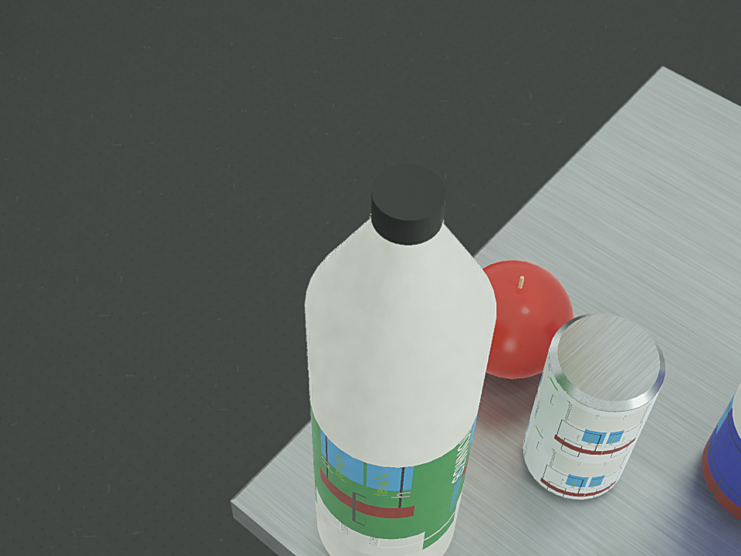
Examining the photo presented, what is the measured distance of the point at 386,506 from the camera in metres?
0.568

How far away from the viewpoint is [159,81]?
2.175 metres

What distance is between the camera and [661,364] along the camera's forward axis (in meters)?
0.610

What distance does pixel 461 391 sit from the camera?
0.492 m

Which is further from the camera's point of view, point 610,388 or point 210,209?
point 210,209

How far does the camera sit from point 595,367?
606 millimetres

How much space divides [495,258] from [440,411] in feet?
1.067

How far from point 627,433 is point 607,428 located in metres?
0.018

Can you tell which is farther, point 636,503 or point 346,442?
point 636,503

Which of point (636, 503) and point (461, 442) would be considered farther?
point (636, 503)

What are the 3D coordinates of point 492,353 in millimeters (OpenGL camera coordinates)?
(79, -49, -698)

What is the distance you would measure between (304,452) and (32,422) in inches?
44.31

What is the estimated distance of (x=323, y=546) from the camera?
66.9cm

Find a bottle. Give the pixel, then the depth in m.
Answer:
[396,373], 0.466 m

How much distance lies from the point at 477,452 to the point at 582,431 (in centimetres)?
10.8

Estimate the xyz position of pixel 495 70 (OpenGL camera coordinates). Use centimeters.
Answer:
(25.6, 42.6, -221.2)

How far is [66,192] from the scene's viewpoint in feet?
6.549

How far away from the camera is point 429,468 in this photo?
1.769ft
